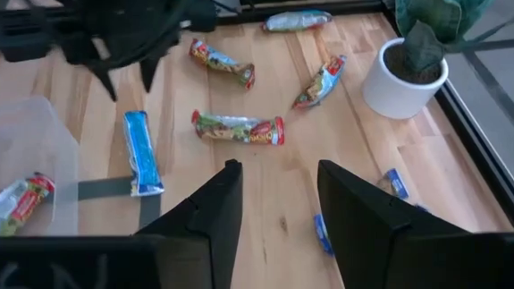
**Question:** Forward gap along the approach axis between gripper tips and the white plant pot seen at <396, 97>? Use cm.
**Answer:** The along-axis distance from the fingertips to the white plant pot seen at <396, 97> works out to 29.0 centimeters.

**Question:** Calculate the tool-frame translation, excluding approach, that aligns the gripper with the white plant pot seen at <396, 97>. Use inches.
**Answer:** Aligning the claw with the white plant pot seen at <396, 97> in the gripper frame takes 7.0 inches to the right and 1.8 inches down.

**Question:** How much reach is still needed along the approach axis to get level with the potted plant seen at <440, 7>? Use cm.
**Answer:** The approach depth from the fingertips to the potted plant seen at <440, 7> is about 20.3 centimeters.

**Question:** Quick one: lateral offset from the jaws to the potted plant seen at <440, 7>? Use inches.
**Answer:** The lateral move that lines the hand up with the potted plant seen at <440, 7> is 6.4 inches to the right.

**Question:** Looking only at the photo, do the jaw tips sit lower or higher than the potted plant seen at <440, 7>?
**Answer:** In the photo, the jaw tips appear lower than the potted plant seen at <440, 7>.

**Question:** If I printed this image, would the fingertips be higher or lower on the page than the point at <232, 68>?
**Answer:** The fingertips are lower in the image.

